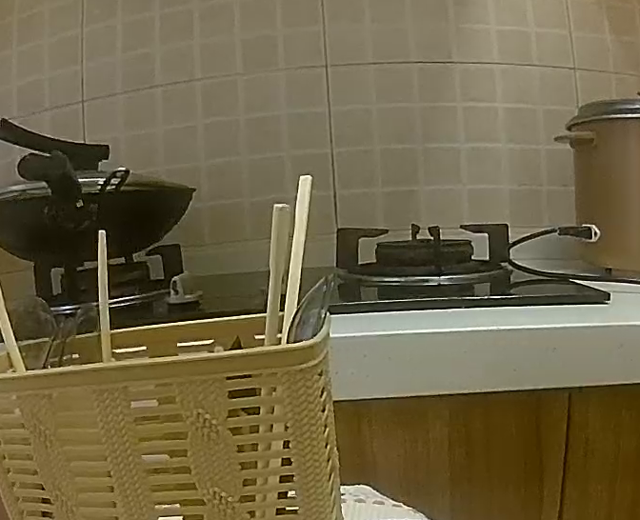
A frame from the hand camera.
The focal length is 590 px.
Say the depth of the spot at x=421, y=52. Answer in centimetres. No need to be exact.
101 centimeters

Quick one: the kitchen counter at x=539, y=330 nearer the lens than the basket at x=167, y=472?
no

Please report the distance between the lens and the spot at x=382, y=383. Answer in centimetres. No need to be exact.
43 centimeters

